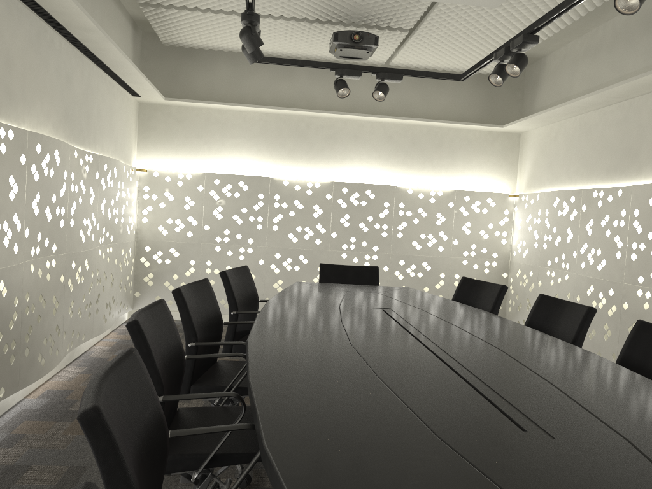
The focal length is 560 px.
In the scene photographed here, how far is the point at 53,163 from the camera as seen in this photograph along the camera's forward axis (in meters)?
3.09

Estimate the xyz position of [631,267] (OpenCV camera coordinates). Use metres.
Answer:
(2.00, 0.15, 3.71)

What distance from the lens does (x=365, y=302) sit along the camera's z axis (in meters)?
2.88

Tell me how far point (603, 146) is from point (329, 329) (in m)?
3.10

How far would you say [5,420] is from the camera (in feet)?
8.93

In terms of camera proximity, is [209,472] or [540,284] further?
[540,284]

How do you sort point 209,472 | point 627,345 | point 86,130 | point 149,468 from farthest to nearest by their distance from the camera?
point 86,130 → point 627,345 → point 209,472 → point 149,468

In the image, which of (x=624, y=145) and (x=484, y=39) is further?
(x=484, y=39)

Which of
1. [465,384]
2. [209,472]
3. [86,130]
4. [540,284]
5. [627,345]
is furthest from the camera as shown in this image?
[540,284]

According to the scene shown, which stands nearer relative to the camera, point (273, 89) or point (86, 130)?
point (86, 130)

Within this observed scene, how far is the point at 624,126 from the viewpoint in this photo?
13.0 feet

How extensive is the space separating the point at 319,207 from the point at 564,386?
3920 mm

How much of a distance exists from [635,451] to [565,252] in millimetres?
3691

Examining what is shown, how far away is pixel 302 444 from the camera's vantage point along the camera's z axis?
41.2 inches

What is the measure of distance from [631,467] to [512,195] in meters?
4.68

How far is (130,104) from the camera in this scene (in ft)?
16.3

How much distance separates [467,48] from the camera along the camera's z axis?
452 cm

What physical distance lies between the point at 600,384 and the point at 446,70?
4.47 meters

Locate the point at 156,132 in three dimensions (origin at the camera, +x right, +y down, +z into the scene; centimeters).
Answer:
(-158, -104, 527)

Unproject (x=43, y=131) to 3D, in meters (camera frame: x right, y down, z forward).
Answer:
(-1.55, -0.62, 3.11)

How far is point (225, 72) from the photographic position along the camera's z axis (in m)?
5.30

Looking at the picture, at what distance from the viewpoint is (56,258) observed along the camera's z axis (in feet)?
10.8

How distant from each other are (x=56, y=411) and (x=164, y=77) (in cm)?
338
